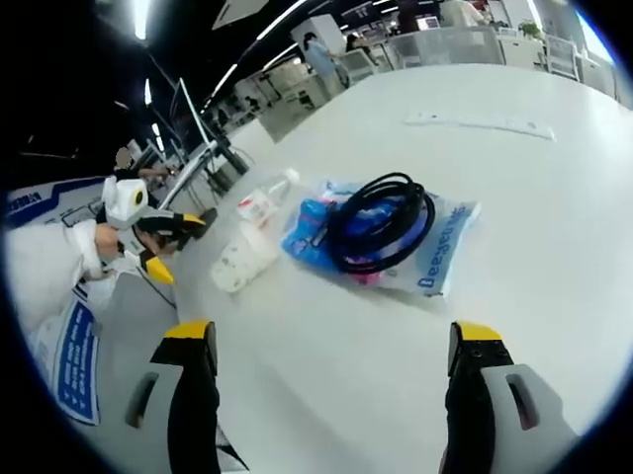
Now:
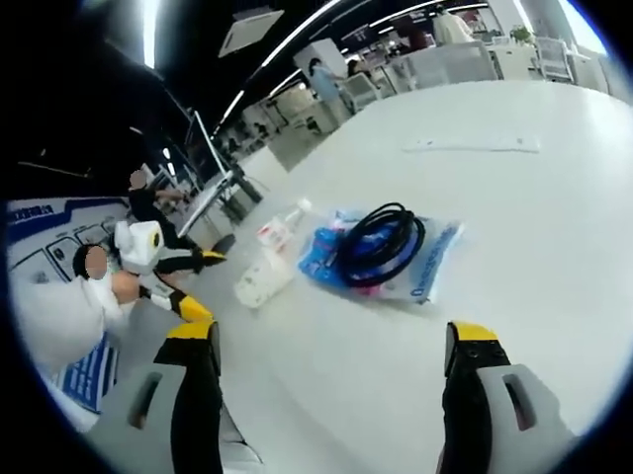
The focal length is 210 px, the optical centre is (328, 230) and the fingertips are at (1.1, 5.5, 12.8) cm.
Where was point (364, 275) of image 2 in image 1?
[361, 259]
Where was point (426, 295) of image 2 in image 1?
[439, 289]
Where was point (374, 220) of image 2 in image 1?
[373, 192]
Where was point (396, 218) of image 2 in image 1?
[400, 192]
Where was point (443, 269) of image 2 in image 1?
[458, 255]
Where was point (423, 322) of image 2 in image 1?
[430, 317]
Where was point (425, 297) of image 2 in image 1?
[437, 291]
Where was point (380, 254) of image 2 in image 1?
[381, 234]
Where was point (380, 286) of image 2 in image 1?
[379, 273]
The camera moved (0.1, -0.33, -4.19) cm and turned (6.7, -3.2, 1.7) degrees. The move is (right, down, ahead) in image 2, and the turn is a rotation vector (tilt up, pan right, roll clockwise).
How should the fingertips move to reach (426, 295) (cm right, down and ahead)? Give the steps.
Same point in image 1: (439, 289)
Lens distortion: significant, but it mostly cancels in the depth
Without the rotation = (439, 289) rotated by (-6.7, 3.2, -1.7) degrees = (462, 315)
Disparity in x = 462 - 426 = 36 px
Pixels from centre = 462 - 328 = 134 px
Depth = (focal length * move right - pixels from centre * move ahead) / disparity = (210 * 0.1 - 134 * (-4.19)) / 36 = (21 - (-561.46)) / 36 = 582.46 / 36 = 16.2 cm
Right of the camera ≈ 8.6 cm
Down from the camera ≈ 5.7 cm
From the fingertips = (right, down, depth) - fingertips = (8.6, 5.7, 16.2) - (1.1, 5.5, 12.8) = (7.5, 0.2, 3.4) cm
If I closed now, would that point be between the fingertips? no
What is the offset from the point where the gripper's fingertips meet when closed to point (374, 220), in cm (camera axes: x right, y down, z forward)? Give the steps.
Same point in image 1: (373, 192)
Lens distortion: small
Without the rotation = (373, 192) rotated by (-6.7, 3.2, -1.7) degrees = (384, 215)
Disparity in x = 384 - 374 = 10 px
Pixels from centre = 384 - 328 = 56 px
Depth = (focal length * move right - pixels from centre * move ahead) / disparity = (210 * 0.1 - 56 * (-4.19)) / 10 = (21 - (-234.64)) / 10 = 255.64 / 10 = 25.6 cm
Right of the camera = (x - centre x) * depth / focal length = (374 - 328) * 25.6 / 210 = 5.6 cm
Down from the camera = (y - centre y) * depth / focal length = (220 - 230) * 25.6 / 210 = -1.2 cm
From the fingertips = (right, down, depth) - fingertips = (5.6, -1.2, 25.6) - (1.1, 5.5, 12.8) = (4.5, -6.7, 12.8) cm
If I closed now, would that point be between the fingertips? no
